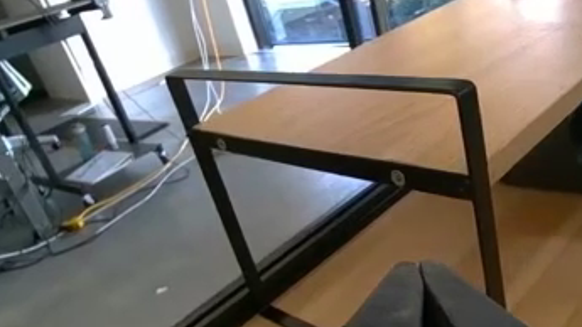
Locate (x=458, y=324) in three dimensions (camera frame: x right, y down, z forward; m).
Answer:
(0.023, 0.022, 0.073)

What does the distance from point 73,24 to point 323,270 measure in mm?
2845

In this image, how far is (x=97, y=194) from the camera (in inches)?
128.65

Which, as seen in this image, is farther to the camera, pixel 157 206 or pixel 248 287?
pixel 157 206

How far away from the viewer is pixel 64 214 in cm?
316.6

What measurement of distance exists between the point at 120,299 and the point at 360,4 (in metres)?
2.191

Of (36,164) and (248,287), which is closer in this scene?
(248,287)

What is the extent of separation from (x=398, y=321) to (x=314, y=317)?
317 millimetres

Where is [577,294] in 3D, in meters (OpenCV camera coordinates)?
(0.179, 0.081, 0.315)

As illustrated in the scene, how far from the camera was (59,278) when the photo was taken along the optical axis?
2.515 m

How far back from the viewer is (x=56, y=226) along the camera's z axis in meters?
3.039

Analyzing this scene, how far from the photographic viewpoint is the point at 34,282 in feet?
8.399

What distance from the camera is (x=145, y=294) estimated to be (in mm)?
2159

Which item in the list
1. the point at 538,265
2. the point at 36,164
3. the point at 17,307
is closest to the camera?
the point at 538,265

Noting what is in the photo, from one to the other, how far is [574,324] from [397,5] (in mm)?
2962

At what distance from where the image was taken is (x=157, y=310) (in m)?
2.031

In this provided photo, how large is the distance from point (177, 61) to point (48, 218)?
1.966 meters

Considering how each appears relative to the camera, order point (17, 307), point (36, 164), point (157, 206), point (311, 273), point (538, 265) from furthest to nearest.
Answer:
point (36, 164)
point (157, 206)
point (17, 307)
point (311, 273)
point (538, 265)

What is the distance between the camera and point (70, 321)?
7.074 ft

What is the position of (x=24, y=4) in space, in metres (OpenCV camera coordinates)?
(-1.367, -0.825, 3.104)

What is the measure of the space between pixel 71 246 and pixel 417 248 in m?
2.662

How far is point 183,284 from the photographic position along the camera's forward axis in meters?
2.153
